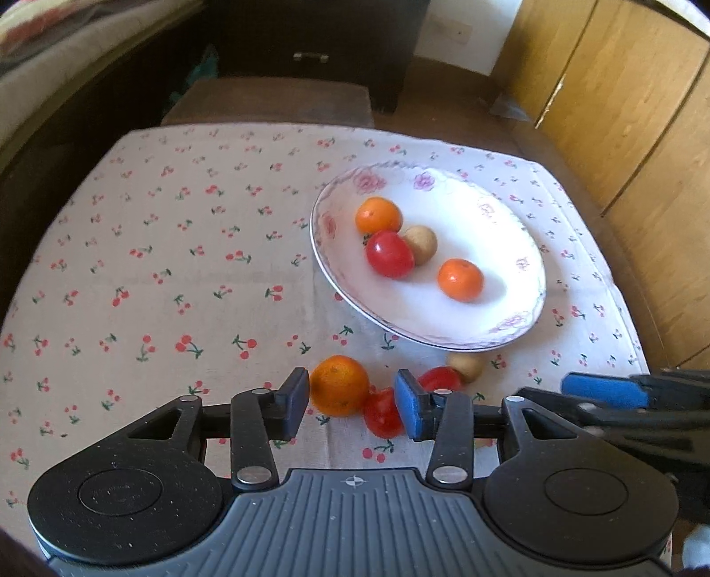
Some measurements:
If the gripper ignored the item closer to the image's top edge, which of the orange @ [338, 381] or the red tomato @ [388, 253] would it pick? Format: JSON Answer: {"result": "the orange"}
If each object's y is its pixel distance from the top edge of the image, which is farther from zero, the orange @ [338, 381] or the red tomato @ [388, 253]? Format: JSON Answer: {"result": "the orange"}
